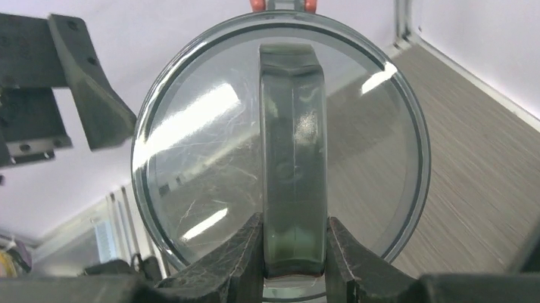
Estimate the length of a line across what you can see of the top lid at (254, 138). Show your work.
Actual size: about 13.6 cm
Endpoints: (134, 143), (426, 132)
Apparent size = sqrt((426 - 134)^2 + (143 - 132)^2) = 292 px
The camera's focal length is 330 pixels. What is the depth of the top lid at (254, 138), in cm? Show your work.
Distance = focal length * actual size / apparent size = 330 * 13.6 / 292 = 15.4 cm
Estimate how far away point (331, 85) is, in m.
0.148
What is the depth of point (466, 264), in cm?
50.1
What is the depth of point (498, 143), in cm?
58.6
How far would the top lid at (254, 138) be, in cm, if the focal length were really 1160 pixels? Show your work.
Distance = focal length * actual size / apparent size = 1160 * 13.6 / 292 = 54.0 cm
